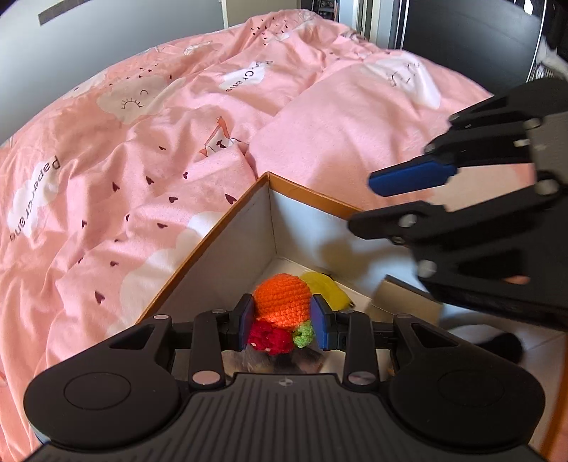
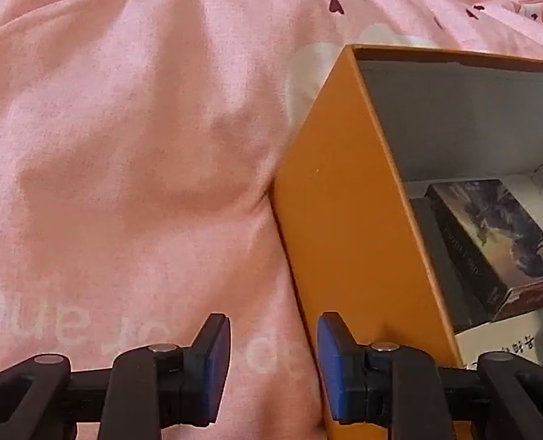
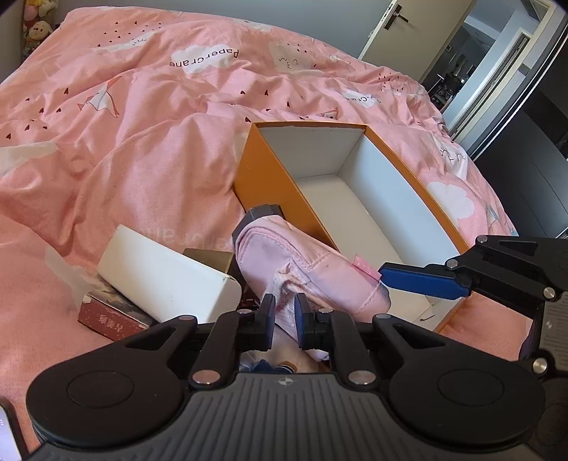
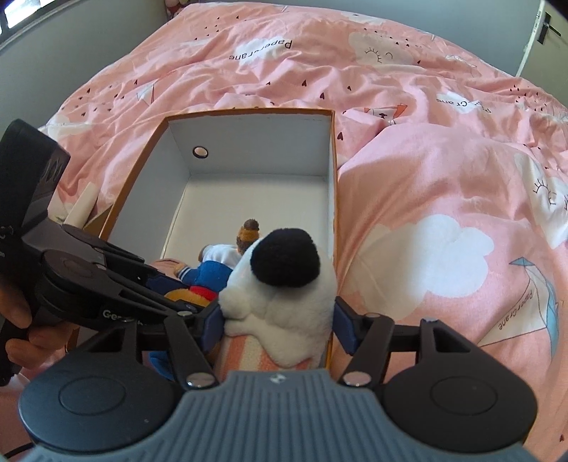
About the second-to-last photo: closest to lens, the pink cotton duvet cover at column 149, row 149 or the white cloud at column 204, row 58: the pink cotton duvet cover
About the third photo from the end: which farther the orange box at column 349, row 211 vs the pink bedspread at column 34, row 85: the pink bedspread
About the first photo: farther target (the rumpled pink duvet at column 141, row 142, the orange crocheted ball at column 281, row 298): the rumpled pink duvet
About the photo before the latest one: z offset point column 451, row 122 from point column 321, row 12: 129.0 centimetres
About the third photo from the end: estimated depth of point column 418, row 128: 26.2 centimetres
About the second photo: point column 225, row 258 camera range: 24.2 centimetres
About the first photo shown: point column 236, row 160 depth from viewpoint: 32.0 centimetres
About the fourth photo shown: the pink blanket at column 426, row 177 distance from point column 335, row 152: 11.7 centimetres
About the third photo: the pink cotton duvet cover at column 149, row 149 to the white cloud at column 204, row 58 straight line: 35.8 centimetres
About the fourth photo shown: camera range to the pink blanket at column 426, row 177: 26.5 centimetres
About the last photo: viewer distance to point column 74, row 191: 37.4 centimetres
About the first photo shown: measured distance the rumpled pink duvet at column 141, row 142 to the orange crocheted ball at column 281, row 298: 34.6 centimetres
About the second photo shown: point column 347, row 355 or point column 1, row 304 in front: point column 347, row 355
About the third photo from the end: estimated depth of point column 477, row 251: 24.6 centimetres
